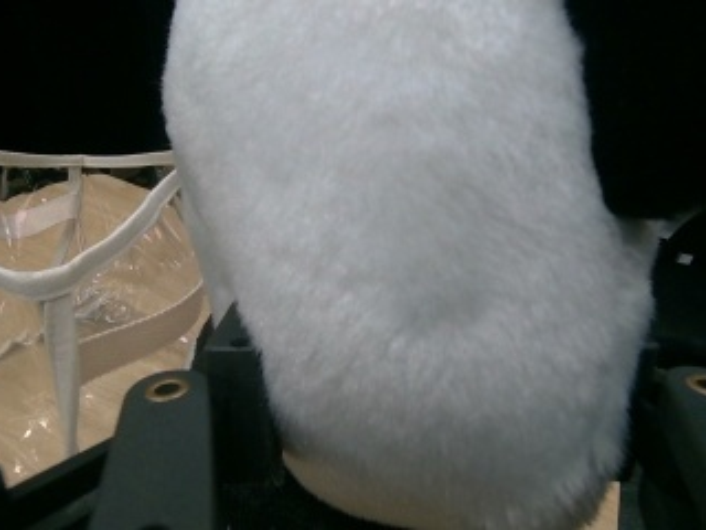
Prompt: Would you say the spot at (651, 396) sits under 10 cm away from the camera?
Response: yes

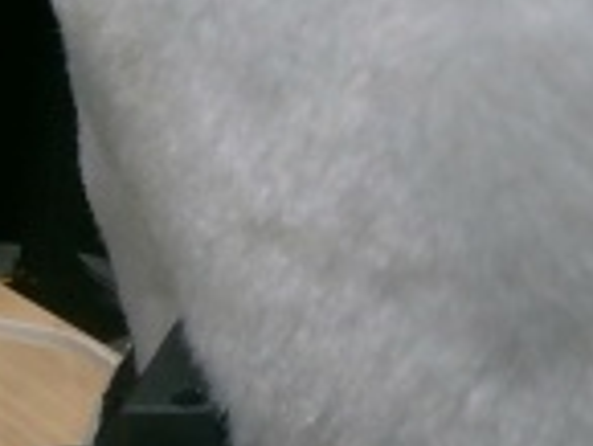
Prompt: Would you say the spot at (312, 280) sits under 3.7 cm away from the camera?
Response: no

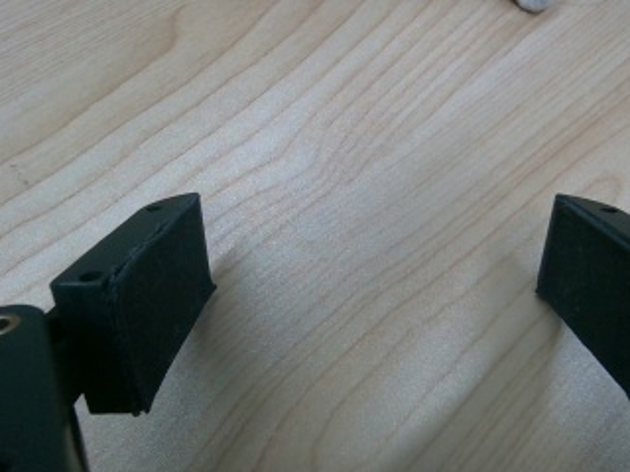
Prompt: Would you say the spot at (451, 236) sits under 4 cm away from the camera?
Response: no

